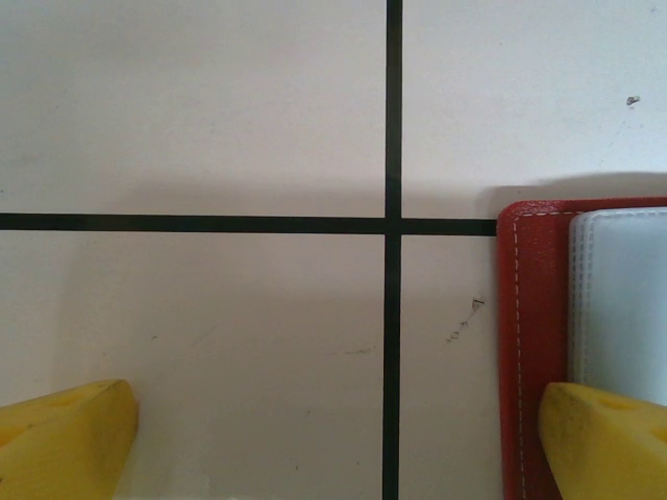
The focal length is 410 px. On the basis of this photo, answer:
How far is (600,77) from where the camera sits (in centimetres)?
9.9

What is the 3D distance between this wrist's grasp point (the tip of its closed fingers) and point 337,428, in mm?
7

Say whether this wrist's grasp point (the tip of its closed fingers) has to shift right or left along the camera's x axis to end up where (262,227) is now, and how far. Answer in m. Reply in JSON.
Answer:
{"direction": "left", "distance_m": 0.018}

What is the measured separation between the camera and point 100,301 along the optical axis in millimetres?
96

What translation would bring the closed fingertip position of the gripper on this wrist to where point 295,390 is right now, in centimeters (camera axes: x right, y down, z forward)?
(-1.0, -0.2, 0.2)

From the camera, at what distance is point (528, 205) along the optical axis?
0.314ft

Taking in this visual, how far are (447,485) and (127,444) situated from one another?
74 millimetres

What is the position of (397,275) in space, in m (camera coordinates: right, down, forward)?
(0.015, 0.005, 0.097)

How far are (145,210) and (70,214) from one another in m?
0.018

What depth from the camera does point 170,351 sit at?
0.314ft

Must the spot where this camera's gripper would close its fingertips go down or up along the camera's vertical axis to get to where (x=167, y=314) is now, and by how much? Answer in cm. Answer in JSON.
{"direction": "up", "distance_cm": 2.0}

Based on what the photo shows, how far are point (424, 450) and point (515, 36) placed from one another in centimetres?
10.1

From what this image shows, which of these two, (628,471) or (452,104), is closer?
(628,471)

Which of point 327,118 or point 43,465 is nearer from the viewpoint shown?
point 43,465

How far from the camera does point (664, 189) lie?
0.323 feet

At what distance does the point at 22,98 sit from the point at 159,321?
6.2 cm

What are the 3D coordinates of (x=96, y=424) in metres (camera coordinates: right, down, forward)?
(-0.046, 0.034, 0.080)

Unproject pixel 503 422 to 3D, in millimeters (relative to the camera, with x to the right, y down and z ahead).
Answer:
(40, 40, 95)

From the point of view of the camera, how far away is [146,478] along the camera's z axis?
9.5cm

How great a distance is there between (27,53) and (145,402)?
0.284 feet

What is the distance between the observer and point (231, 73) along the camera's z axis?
0.097 m

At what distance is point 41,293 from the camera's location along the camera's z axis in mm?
95

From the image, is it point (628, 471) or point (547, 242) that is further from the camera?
point (547, 242)

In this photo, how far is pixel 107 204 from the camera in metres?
0.096

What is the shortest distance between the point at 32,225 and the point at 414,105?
0.094 metres
